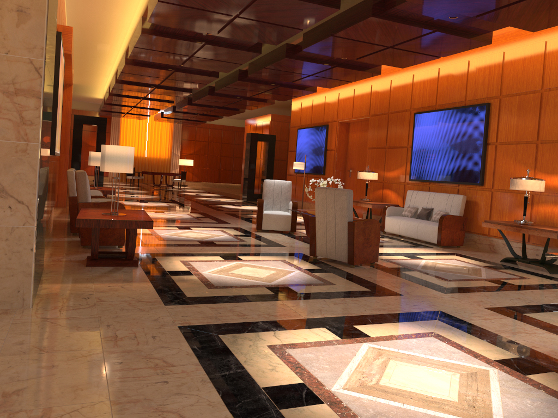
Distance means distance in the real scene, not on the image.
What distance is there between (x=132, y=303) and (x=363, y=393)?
205cm

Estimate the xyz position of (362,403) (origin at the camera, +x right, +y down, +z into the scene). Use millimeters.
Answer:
(411, 1052, 2372)

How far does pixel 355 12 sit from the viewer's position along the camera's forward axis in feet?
22.6

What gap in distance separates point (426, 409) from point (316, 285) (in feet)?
8.29

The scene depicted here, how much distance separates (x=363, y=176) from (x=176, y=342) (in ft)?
26.6

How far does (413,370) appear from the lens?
2.84m

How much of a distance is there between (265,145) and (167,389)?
52.3ft

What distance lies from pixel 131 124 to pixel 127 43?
1506 cm

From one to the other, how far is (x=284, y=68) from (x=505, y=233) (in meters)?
5.31

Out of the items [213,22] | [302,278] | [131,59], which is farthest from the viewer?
[131,59]

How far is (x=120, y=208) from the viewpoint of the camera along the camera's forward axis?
608 cm

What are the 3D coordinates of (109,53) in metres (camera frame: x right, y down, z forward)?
(-4.84, -3.90, 13.81)

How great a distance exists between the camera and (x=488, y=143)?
8.47 m

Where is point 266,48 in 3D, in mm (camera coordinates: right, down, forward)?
(-318, -3504, 11986)

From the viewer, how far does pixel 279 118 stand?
19989mm

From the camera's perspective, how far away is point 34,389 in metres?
2.28

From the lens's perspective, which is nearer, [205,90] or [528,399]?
[528,399]

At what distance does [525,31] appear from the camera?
25.9ft

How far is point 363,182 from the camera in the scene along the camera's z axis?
500 inches

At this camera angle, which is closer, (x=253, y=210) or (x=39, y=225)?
(x=39, y=225)

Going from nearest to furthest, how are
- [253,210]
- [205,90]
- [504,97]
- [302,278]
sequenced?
[302,278] → [504,97] → [253,210] → [205,90]

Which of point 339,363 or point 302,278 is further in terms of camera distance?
point 302,278

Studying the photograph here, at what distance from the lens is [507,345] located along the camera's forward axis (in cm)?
340
